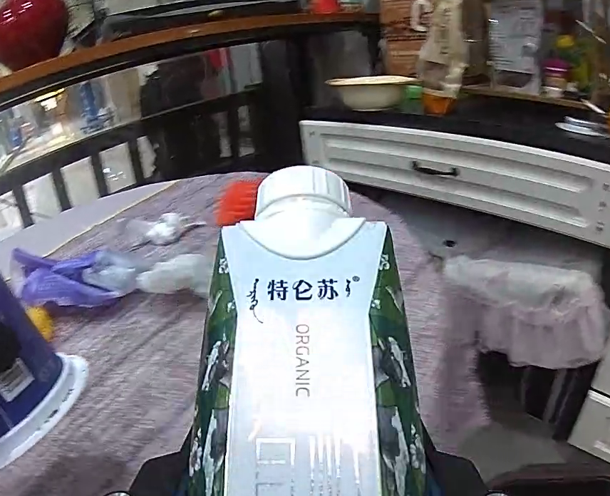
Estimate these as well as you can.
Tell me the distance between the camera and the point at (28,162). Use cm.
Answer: Roughly 119.2 centimetres from the viewpoint.
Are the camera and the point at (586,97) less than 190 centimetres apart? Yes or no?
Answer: yes
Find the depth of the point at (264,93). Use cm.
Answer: Roughly 167.8 centimetres from the viewpoint.
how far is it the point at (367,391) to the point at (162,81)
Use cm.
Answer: approx 171.6 centimetres
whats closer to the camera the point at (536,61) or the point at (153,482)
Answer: the point at (153,482)
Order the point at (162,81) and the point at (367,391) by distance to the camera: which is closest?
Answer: I'd say the point at (367,391).
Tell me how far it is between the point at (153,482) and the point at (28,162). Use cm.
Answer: roughly 144.3 centimetres
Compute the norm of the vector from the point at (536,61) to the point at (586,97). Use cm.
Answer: Straight line: 13.6 centimetres.
